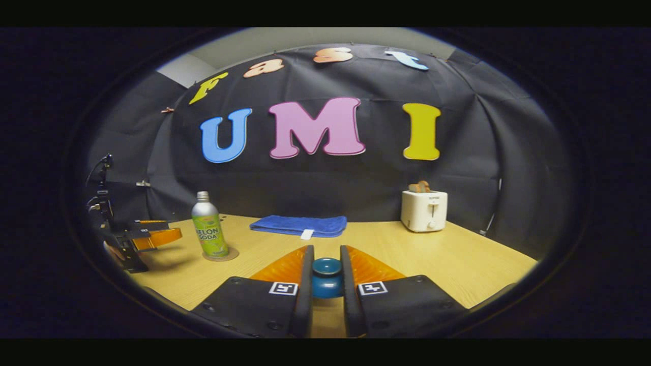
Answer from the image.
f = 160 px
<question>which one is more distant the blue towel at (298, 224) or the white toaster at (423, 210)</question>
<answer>the blue towel</answer>
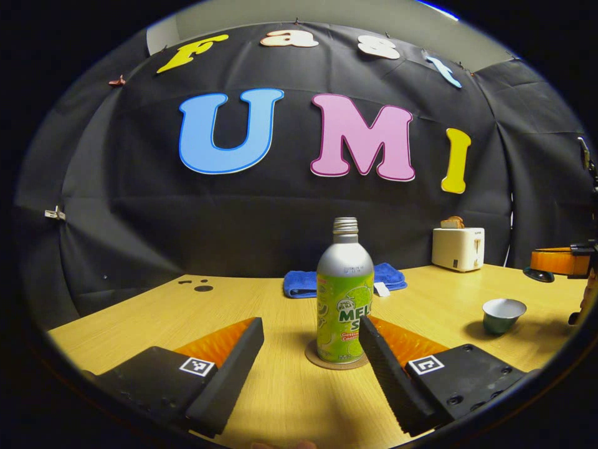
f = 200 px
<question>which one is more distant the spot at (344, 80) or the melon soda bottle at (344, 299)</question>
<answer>the spot at (344, 80)</answer>
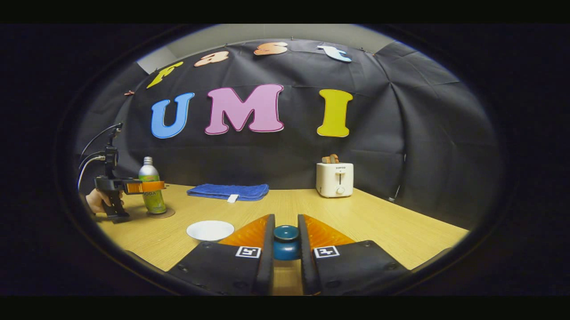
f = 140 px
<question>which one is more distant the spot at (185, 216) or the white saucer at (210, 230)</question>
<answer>the spot at (185, 216)</answer>
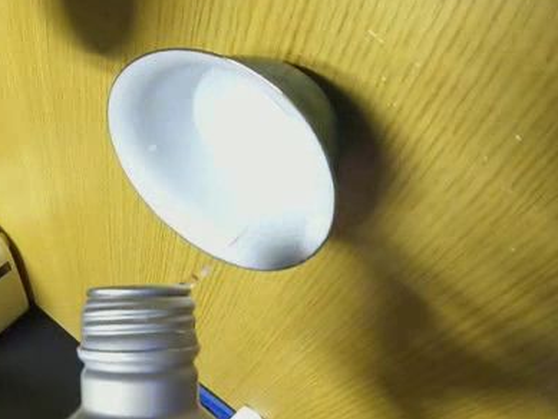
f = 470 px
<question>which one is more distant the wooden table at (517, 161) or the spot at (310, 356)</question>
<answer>the spot at (310, 356)</answer>
